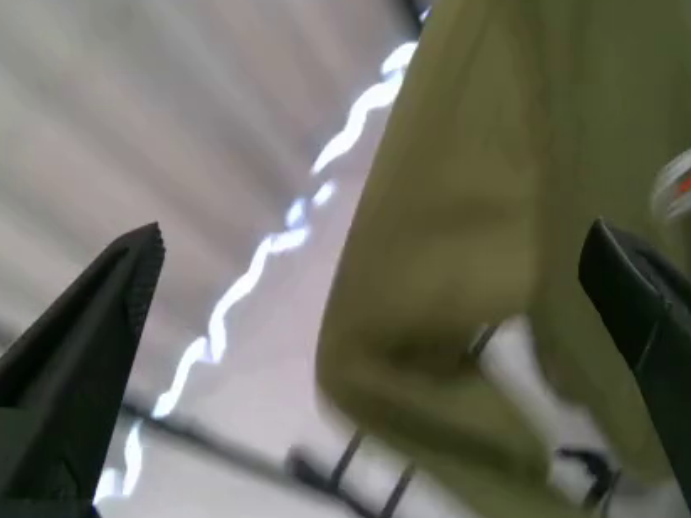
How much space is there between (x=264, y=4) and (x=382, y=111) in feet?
1.761

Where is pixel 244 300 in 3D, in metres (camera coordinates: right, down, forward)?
(-0.302, 0.123, 1.636)

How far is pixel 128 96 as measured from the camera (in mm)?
1248

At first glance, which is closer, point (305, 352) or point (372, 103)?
point (305, 352)

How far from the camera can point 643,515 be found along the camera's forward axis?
69.5 cm

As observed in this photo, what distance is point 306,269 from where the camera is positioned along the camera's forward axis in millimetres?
1582

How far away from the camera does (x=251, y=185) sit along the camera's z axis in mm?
1575

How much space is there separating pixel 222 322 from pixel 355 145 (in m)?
0.705

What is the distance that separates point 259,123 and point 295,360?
2.177 feet

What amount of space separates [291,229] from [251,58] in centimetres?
51.5

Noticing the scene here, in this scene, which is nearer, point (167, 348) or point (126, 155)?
point (126, 155)

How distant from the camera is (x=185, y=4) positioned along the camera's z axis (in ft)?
4.195

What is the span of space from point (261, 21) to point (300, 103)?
0.891 ft

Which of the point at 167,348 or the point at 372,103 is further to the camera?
the point at 372,103

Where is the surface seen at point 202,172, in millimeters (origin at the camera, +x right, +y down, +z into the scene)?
(-382, -232, 1452)

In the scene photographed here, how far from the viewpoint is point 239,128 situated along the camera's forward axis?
1.491 m

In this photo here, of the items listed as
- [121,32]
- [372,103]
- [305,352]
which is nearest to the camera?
[121,32]

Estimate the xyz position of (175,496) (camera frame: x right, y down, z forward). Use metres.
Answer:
(-0.428, 0.600, 1.367)

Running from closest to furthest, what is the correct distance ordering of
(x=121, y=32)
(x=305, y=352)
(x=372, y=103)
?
1. (x=121, y=32)
2. (x=305, y=352)
3. (x=372, y=103)

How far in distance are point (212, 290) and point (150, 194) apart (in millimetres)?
365

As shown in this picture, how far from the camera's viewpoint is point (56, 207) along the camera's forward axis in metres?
1.208

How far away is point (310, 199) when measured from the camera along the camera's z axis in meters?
1.742

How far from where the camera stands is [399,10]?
1848 millimetres
